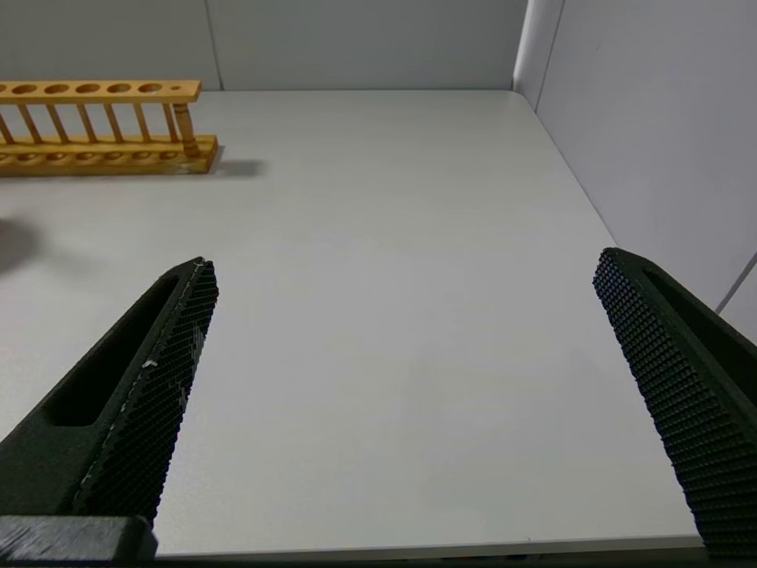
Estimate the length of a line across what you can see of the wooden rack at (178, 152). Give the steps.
True span ≈ 9.4 cm
Opposite edges: (62, 81), (63, 175)
Span in the image = √((63 - 62)² + (175 - 81)²) = 94 px
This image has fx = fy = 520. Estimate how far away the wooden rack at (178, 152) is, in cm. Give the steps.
Distance from the camera = focal length · true span / span in the image = 520 · 9.4 / 94 = 52.0 cm
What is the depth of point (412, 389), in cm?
34.4
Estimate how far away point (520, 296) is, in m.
0.424
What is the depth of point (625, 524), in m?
0.282
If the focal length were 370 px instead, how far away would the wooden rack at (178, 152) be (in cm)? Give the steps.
Distance from the camera = focal length · true span / span in the image = 370 · 9.4 / 94 = 37.0 cm
